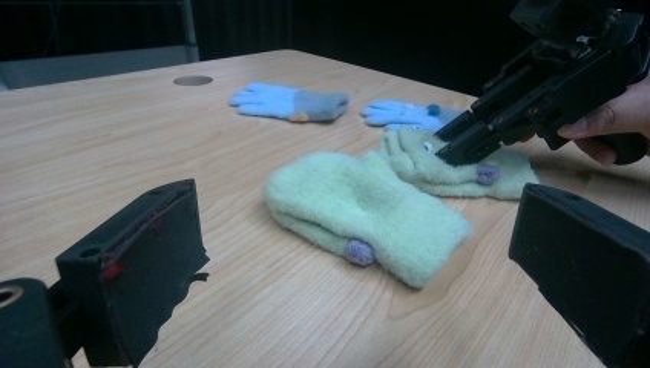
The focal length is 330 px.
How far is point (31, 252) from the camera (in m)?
0.17
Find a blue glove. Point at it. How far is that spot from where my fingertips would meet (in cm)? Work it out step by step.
Where the fingertips would meet: pixel (353, 206), depth ≈ 11.4 cm
Blue glove: pixel (296, 105), depth ≈ 35.0 cm
Ahead = object depth - fingertip depth = 35.0 - 11.4 = 23.6 cm
Right of the fingertips ≈ -3.9 cm
Down from the fingertips ≈ -9.1 cm
Total distance = √(ahead² + right² + down²) = √(23.6² + (-3.9)² + (-9.1)²) = 25.6 cm
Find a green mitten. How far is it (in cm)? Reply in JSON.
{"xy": [338, 195], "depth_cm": 19.5}
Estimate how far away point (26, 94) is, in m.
0.37
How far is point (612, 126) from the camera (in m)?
0.22
